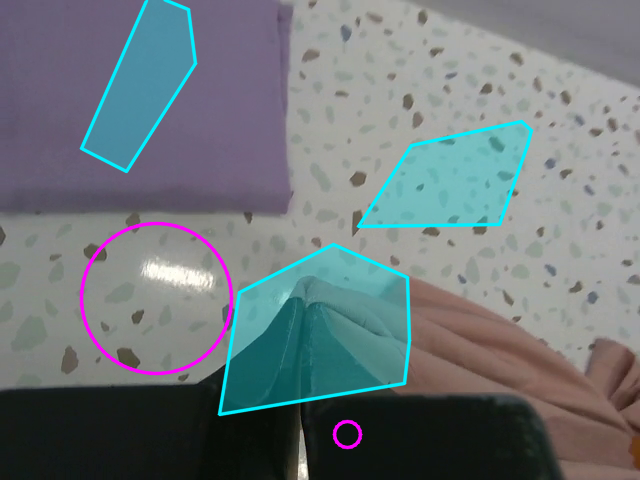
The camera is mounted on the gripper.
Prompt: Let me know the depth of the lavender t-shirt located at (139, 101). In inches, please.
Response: 13.1 inches

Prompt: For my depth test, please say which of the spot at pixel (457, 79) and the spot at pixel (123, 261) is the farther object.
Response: The spot at pixel (457, 79)

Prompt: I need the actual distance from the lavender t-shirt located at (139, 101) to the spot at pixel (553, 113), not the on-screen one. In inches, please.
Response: 18.0 inches

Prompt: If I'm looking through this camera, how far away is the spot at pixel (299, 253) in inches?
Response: 14.2 inches

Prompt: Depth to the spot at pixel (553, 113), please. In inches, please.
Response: 18.4 inches

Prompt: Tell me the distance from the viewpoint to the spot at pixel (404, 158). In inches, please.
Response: 16.1 inches

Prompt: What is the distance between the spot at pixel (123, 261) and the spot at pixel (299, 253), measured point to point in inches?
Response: 5.9 inches

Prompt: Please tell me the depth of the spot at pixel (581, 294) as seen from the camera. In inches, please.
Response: 16.4 inches

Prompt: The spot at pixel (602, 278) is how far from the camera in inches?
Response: 16.8 inches

